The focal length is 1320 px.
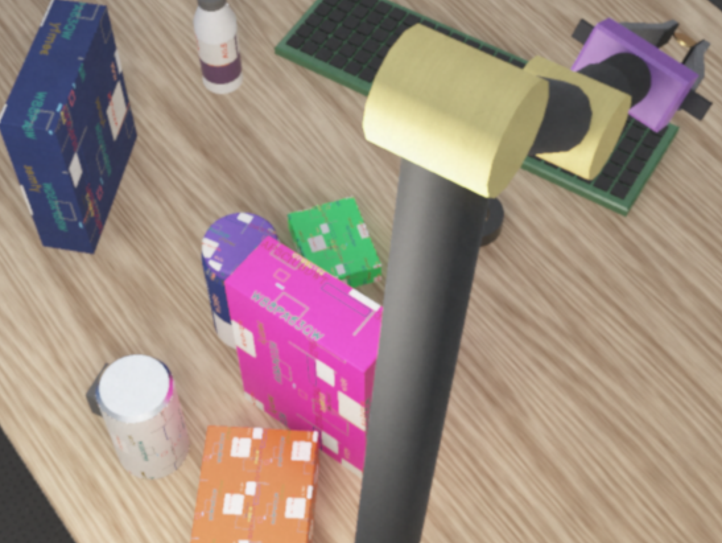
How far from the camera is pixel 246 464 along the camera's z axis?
1.14 metres

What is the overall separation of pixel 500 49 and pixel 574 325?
0.35 m

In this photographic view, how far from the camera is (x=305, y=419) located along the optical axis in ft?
3.87

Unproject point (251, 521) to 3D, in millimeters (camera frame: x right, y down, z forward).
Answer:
(-92, 210, 1115)

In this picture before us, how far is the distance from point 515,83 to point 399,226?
113mm

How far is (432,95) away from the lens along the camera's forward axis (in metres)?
0.60

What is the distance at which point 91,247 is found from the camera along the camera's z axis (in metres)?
1.32

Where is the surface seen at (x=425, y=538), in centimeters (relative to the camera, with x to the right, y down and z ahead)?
(5.7, 23.5, 116.6)

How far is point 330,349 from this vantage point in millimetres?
1036

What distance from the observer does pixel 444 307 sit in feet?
2.32

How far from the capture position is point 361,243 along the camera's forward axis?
1.31 meters

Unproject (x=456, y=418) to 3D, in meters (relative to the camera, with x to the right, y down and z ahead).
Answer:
(0.089, 0.137, 1.230)

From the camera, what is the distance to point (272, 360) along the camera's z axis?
3.702 ft

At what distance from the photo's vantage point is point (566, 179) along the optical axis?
53.70 inches

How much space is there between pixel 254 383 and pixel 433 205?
586 millimetres

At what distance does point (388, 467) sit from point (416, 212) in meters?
0.23
